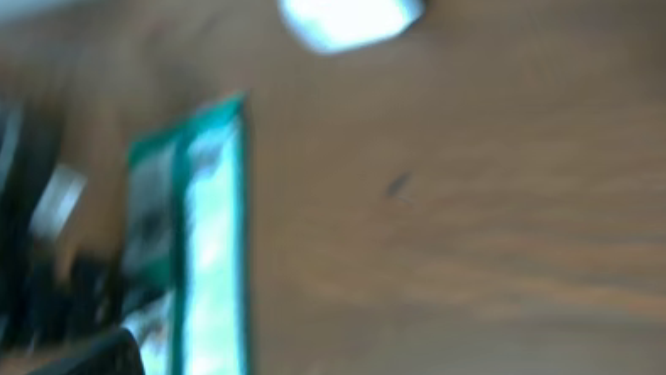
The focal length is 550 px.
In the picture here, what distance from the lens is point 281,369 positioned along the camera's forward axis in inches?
16.32

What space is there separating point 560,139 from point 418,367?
175 mm

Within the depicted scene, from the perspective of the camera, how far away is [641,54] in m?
0.32

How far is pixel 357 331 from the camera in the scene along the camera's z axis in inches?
15.23

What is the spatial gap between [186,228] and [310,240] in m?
0.14

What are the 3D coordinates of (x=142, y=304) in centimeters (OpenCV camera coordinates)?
(-16.4, 10.3, 50.9)

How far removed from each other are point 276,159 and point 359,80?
0.10 meters

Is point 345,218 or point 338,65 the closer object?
point 345,218

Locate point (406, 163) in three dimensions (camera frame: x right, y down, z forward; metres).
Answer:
(0.055, -0.018, 0.401)

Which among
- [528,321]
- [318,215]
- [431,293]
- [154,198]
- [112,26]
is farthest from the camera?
[112,26]

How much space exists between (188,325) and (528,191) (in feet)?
0.99

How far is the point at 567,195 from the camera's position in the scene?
0.33m

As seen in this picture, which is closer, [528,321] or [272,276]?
[528,321]

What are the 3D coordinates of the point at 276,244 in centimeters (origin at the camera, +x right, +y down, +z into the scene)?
(-4.3, 4.5, 44.9)

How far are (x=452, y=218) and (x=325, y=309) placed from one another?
0.380ft

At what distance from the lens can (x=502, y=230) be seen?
13.60 inches

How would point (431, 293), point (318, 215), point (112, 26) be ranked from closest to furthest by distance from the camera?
point (431, 293) → point (318, 215) → point (112, 26)

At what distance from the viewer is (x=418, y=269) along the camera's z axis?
373mm

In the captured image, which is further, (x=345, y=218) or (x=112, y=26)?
(x=112, y=26)

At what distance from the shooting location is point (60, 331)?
1.343ft

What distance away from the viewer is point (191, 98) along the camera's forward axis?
560 millimetres

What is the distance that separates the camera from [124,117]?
614 mm

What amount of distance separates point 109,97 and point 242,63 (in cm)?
19.5
